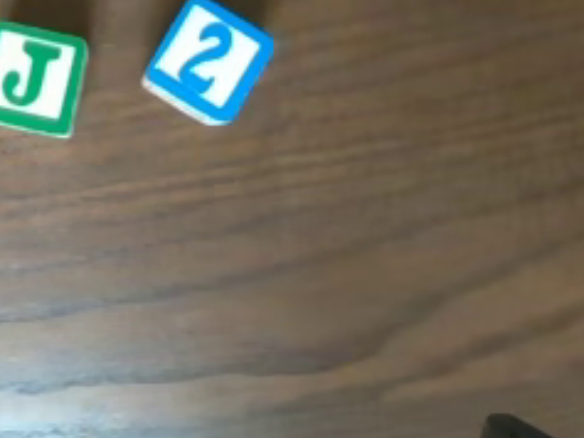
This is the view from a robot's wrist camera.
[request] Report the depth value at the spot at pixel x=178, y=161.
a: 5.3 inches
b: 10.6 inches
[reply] b
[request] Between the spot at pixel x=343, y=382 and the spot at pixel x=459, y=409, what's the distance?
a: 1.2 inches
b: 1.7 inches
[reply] b
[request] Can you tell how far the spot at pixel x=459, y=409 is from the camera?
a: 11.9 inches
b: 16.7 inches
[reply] a
